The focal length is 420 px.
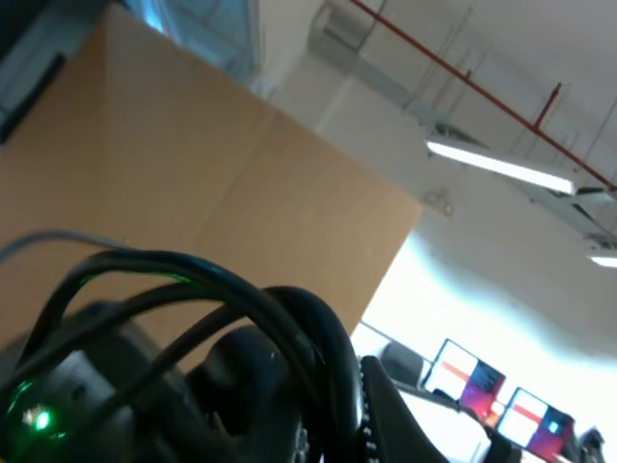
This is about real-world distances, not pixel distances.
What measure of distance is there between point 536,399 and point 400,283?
1.31 meters

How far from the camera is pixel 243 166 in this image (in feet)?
2.96

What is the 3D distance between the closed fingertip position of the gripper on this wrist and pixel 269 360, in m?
0.15

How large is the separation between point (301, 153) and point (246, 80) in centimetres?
167.8

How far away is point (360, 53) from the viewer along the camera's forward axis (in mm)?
3124

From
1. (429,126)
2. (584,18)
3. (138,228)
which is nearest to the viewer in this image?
(138,228)

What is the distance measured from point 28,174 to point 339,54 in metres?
2.77

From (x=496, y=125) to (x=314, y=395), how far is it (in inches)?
135.26

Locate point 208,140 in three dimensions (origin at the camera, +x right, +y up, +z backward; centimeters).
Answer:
(-20.8, 19.1, -89.6)

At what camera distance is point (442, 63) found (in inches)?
118.03

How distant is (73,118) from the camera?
87.1 cm

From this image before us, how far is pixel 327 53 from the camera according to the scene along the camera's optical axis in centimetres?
322.2

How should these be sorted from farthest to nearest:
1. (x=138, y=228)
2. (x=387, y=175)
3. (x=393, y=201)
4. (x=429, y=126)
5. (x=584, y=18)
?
(x=387, y=175) > (x=429, y=126) > (x=584, y=18) > (x=393, y=201) > (x=138, y=228)

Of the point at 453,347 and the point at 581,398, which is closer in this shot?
the point at 453,347

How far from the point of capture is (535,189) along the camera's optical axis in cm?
345.5

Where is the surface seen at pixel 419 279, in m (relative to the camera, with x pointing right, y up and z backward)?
(0.945, -0.408, -3.485)

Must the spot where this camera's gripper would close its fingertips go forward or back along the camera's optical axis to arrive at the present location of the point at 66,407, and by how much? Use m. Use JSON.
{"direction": "forward", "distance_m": 0.079}

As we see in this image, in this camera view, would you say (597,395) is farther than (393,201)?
Yes

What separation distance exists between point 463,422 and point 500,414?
260.9cm

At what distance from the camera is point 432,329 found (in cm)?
349.2

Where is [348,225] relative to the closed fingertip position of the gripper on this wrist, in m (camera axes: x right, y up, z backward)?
(0.085, 0.047, -0.831)

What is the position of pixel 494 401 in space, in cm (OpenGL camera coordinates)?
(114.5, -105.0, -248.4)

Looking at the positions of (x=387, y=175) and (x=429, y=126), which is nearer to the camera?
(x=429, y=126)

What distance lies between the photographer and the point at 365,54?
3078 millimetres

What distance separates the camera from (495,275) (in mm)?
3523

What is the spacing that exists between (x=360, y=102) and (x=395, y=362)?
2.16 m

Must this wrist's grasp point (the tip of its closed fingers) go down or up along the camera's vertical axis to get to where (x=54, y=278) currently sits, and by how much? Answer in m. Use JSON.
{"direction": "down", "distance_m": 0.060}
